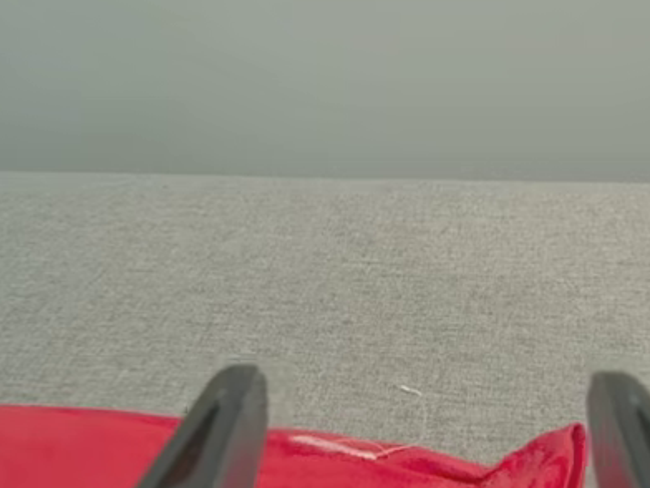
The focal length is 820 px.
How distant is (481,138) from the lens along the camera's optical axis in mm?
578

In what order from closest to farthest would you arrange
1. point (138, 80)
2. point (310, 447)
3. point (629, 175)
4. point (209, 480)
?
point (209, 480)
point (310, 447)
point (629, 175)
point (138, 80)

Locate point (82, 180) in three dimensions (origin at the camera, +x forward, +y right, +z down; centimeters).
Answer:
(44.3, -12.7, -3.2)

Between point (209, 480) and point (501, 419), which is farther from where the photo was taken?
point (501, 419)

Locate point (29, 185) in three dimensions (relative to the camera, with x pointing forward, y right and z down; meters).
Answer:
(0.430, -0.150, -0.029)

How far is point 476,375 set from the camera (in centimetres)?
26.1

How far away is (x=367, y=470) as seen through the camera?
0.23 meters

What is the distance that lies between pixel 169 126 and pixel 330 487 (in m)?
0.47

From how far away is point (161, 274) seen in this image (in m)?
0.33

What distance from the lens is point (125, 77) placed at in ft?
2.08

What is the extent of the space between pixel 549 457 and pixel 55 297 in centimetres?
20.1

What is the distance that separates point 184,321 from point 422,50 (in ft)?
1.04

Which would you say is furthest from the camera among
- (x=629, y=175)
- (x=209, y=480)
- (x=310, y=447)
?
(x=629, y=175)

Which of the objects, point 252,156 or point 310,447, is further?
point 252,156

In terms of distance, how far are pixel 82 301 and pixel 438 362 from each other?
141mm

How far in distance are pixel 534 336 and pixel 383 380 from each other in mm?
56

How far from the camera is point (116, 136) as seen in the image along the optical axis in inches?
26.44

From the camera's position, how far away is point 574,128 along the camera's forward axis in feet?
1.82

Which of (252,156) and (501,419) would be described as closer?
(501,419)

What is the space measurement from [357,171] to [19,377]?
0.37 m

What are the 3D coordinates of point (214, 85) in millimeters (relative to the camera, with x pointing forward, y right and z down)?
(616, -80, -114)

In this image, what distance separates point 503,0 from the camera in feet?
1.70

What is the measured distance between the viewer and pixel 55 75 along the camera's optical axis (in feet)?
2.14
